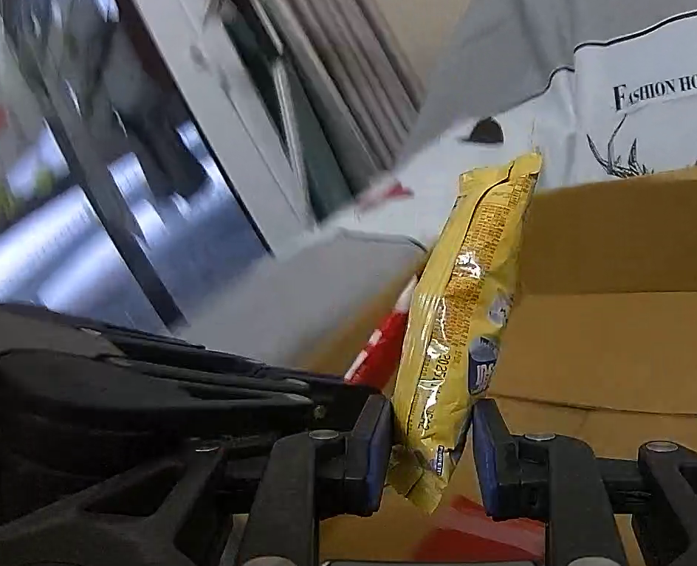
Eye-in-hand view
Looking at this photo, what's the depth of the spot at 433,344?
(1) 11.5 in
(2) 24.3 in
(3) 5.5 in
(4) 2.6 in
3
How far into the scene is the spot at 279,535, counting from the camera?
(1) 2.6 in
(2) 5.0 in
1
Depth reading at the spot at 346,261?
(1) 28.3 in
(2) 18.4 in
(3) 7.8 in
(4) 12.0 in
2
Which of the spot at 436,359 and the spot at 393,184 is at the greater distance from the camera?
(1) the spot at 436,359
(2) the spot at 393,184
2
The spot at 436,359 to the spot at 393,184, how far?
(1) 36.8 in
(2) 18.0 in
2
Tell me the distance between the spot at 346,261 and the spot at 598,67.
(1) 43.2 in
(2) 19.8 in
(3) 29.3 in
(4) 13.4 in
4
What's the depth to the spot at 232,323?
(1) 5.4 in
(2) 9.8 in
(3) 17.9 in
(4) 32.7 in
3
